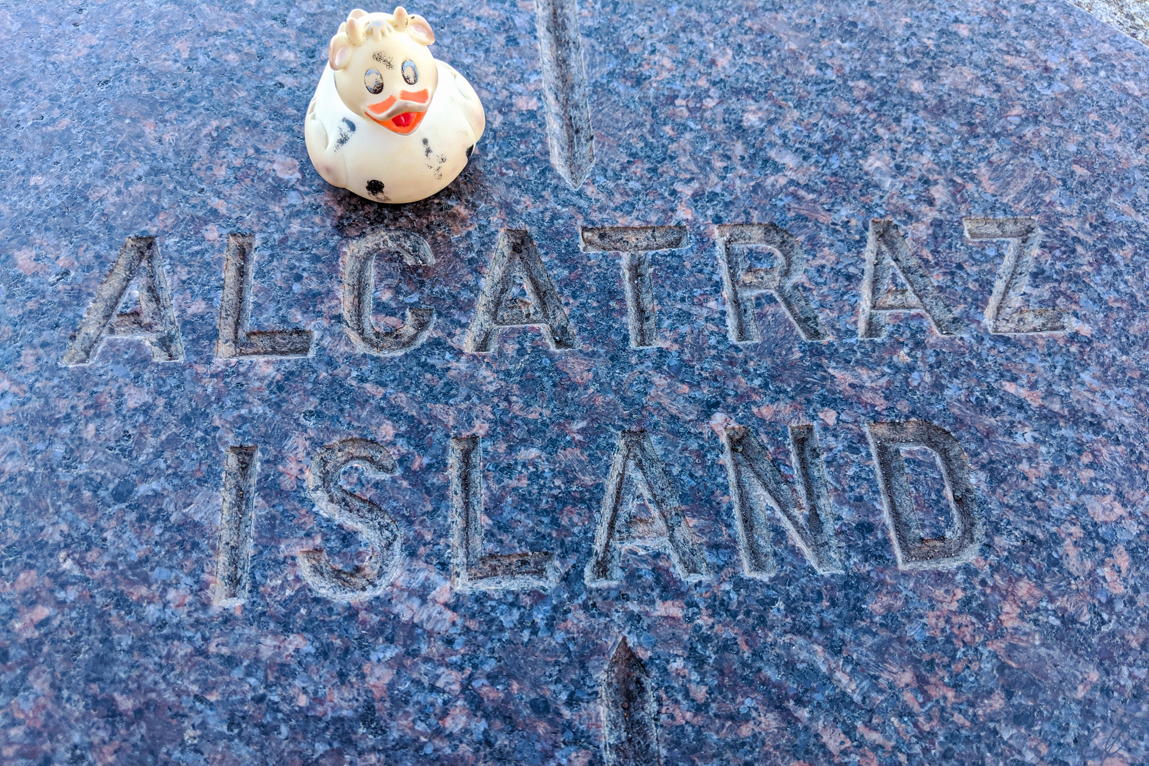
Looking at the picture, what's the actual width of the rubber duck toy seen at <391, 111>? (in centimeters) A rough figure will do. Roughly 5 cm
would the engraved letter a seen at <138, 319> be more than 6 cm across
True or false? False
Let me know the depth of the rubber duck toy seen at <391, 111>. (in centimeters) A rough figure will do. Roughly 26 cm
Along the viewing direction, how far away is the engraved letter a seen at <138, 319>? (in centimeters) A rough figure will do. Roughly 28 cm
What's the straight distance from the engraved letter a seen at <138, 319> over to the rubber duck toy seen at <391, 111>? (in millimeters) Roughly 97 mm
